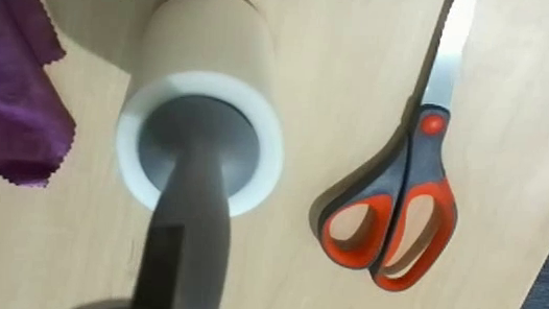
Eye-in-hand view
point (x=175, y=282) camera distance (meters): 0.13
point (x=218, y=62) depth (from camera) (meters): 0.29
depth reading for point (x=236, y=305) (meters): 0.46
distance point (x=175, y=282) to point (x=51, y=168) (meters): 0.30
